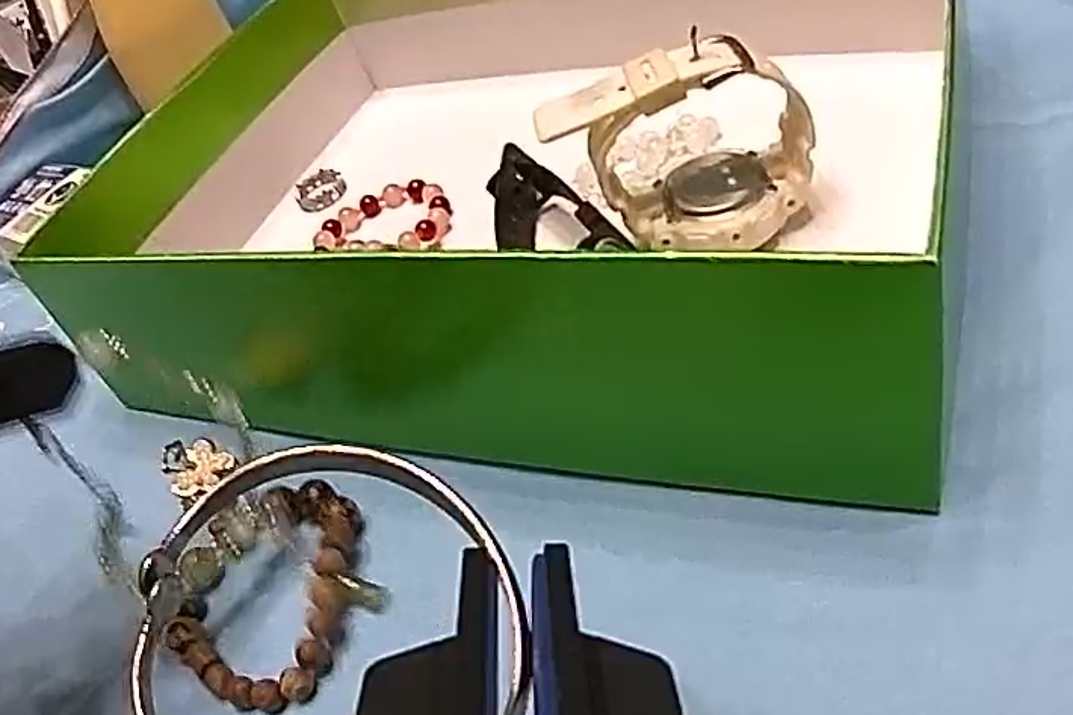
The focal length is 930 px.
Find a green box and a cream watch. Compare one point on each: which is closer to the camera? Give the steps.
Green box: pixel (789, 374), depth ≈ 17.4 cm
Cream watch: pixel (723, 197), depth ≈ 26.6 cm
Compare the depths: 17.4 < 26.6
Closer: green box
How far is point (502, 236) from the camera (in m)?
0.300
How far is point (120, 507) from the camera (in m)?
0.281
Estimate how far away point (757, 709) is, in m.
0.173
